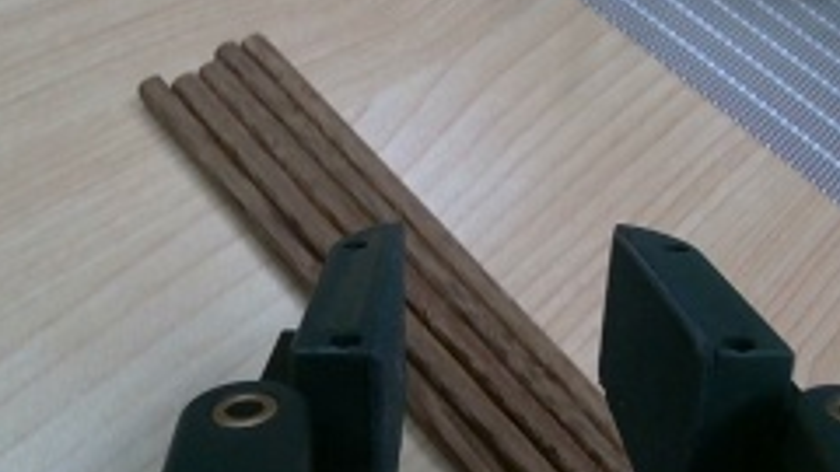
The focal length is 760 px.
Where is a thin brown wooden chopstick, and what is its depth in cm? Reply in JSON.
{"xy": [505, 403], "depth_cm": 15.5}
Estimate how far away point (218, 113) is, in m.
0.175
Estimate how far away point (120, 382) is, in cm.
14.7
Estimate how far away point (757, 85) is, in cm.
22.1
